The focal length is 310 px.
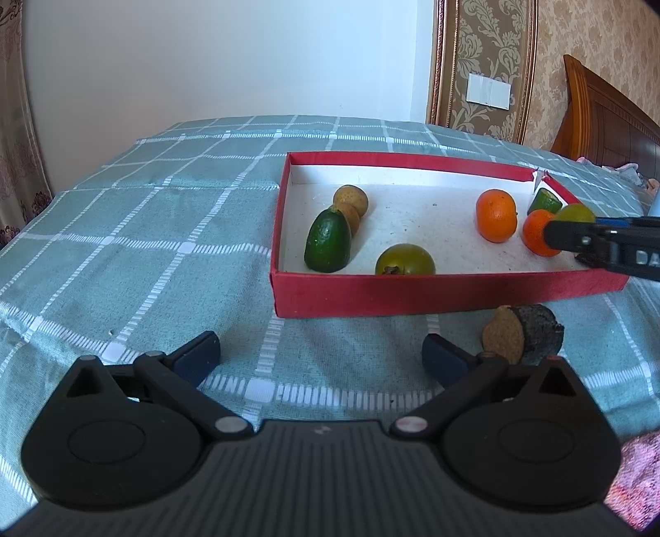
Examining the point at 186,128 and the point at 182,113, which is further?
the point at 182,113

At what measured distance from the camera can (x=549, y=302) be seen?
0.176m

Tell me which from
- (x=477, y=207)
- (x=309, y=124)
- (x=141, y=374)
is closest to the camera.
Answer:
(x=141, y=374)

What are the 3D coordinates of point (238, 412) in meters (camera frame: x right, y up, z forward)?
(-0.037, -0.068, 0.123)

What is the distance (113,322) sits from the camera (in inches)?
6.27

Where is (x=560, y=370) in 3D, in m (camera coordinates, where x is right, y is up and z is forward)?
(0.075, -0.034, 0.070)

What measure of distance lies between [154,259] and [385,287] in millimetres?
172

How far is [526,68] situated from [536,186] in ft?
2.467

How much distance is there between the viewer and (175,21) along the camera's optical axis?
564mm

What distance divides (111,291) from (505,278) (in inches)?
10.04

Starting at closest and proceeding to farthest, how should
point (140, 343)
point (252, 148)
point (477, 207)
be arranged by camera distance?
point (140, 343) → point (477, 207) → point (252, 148)

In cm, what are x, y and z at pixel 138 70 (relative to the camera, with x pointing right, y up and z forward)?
(-50.7, 53.0, 62.0)

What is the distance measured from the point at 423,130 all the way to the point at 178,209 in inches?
18.54

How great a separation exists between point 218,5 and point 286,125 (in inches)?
18.26

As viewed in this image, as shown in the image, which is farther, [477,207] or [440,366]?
[477,207]

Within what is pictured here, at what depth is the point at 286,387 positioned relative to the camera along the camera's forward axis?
13.6cm

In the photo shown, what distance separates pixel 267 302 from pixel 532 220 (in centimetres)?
22.7

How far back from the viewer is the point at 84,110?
631 mm

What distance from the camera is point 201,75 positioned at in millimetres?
677

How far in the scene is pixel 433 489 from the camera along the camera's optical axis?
0.132ft

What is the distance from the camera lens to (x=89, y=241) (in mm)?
231

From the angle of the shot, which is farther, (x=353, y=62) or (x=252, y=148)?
(x=353, y=62)

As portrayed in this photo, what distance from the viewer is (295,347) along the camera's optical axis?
0.511 feet
